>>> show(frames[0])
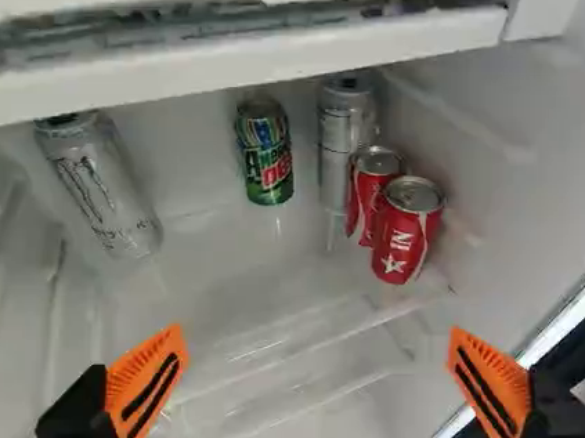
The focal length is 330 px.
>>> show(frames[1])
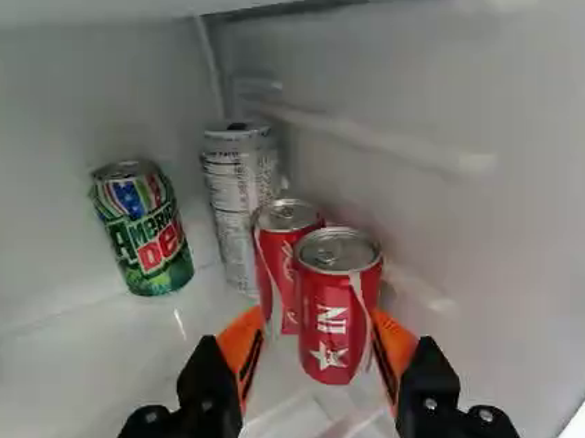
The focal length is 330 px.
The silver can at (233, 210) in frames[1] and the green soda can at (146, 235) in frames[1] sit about 8.5cm from each other.
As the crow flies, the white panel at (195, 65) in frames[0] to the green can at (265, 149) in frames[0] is 26.3cm.
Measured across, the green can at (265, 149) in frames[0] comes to 6.1cm.
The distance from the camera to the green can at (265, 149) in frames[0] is 38.3cm.
